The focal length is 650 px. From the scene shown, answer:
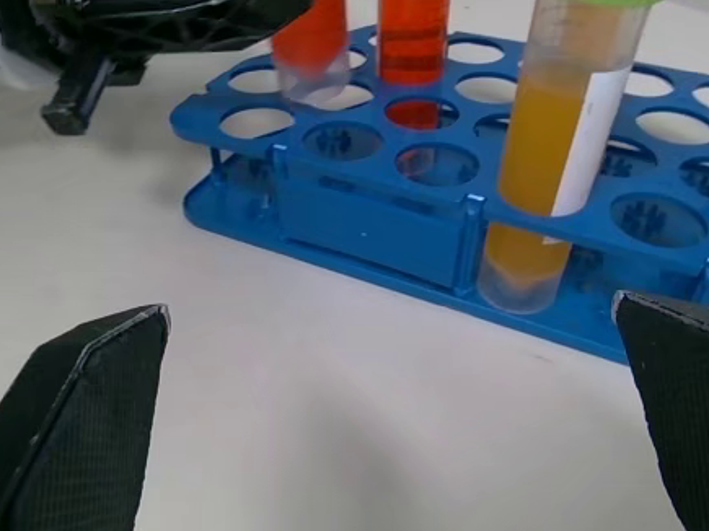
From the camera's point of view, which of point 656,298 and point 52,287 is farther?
point 52,287

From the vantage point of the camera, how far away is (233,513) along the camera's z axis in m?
0.170

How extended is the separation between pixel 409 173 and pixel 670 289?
9.3cm

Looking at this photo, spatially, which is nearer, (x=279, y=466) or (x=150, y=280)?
(x=279, y=466)

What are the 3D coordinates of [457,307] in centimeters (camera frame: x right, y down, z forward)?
(3.6, 1.5, 22.8)

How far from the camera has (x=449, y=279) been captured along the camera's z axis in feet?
0.726

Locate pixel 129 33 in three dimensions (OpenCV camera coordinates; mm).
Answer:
(-72, -74, 204)

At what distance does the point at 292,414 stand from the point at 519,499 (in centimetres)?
7.0

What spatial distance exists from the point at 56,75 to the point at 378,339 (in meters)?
0.154

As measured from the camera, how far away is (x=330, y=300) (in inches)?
9.28

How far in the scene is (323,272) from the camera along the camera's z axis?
0.246 m

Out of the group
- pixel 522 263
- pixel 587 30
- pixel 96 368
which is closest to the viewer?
pixel 96 368

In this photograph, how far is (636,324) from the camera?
9.2cm

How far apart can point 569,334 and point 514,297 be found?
0.022 metres

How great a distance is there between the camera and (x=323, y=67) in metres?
0.234

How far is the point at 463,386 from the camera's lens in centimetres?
20.6

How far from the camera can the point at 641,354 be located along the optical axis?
92 mm

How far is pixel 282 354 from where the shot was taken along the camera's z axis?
215 millimetres

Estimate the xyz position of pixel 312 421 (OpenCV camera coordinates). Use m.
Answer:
(-0.013, 0.047, 0.194)

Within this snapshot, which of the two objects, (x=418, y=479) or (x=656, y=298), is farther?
(x=418, y=479)

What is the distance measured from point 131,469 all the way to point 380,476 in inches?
4.31

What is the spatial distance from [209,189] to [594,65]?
16.9 centimetres

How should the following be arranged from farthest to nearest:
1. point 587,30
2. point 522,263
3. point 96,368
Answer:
point 522,263 → point 587,30 → point 96,368
